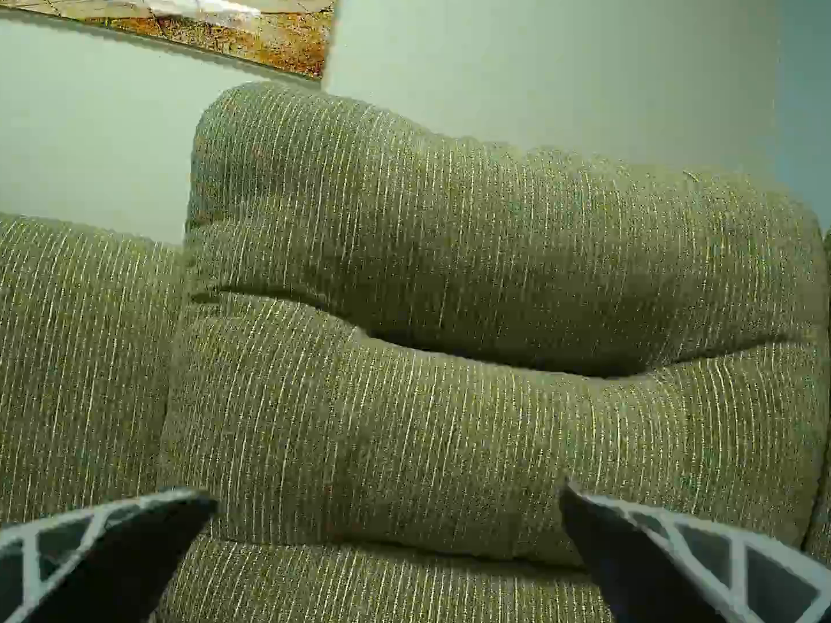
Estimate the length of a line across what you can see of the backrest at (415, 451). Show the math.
Physical span ≈ 62.7 cm
Edge pixels: (166, 415), (809, 510)
Span in the image = √((809 - 166)² + (510 - 415)²) = 650 px
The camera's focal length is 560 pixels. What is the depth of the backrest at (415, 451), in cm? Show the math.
Distance = focal length × physical span / span in the image = 560 × 62.7 / 650 = 54.0 cm
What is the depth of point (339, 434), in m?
0.500
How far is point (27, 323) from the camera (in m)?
0.544
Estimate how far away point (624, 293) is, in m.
0.544
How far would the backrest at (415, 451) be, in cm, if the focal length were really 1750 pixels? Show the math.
Distance = focal length × physical span / span in the image = 1750 × 62.7 / 650 = 168.8 cm
